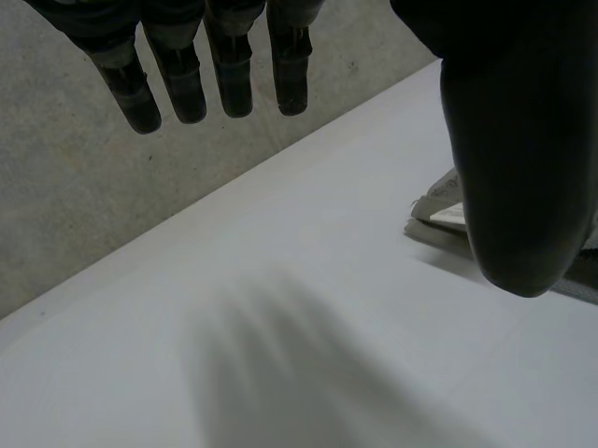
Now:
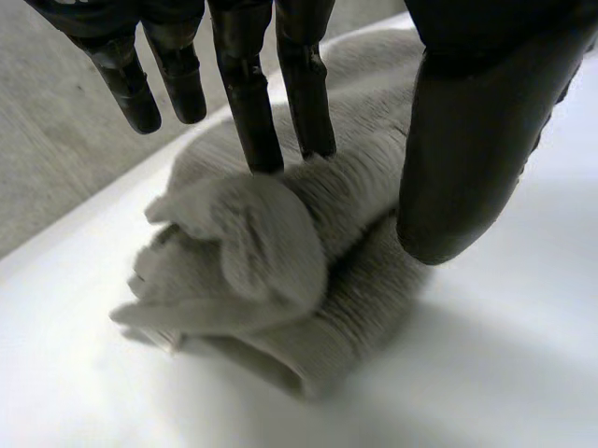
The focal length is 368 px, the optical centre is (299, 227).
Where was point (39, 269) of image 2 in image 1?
[267, 204]
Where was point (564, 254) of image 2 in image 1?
out of view
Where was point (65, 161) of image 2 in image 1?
[268, 114]
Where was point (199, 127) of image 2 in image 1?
[384, 96]
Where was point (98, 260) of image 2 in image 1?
[339, 204]
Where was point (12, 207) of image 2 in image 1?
[224, 150]
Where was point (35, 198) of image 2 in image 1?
[241, 144]
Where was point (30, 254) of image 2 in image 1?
[244, 192]
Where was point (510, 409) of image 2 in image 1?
out of view
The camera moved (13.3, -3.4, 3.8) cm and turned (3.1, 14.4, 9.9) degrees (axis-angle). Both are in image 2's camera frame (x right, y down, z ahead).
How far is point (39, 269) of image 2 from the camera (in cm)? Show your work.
In image 1: (267, 204)
Lens distortion: small
Without the rotation = (267, 204) rotated by (-3.1, -14.4, -9.9) degrees = (168, 238)
Shift in x = 168 - 39 = 129 px
Pixels from centre = 168 - 299 = -131 px
Depth = (focal length · move right - pixels from centre · move ahead) / shift = (368 · 13.3 - (-131) · 3.8) / 129 = (4894.4 - (-497.8)) / 129 = 5392.2 / 129 = 41.8 cm
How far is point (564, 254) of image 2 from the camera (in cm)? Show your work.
In image 1: out of view, so can't triangulate
Depth ≈ 17.0 cm
